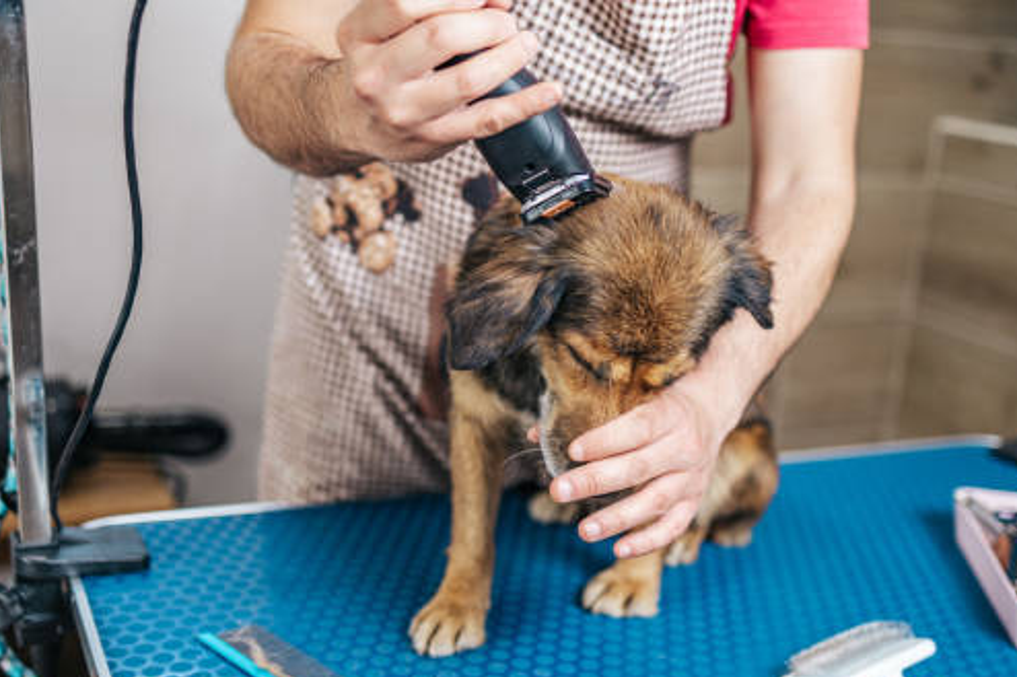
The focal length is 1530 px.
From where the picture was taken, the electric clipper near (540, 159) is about 99.9cm away.
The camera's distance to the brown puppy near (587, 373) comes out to 112.1cm.
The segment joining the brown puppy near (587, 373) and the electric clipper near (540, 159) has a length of 18.6cm.
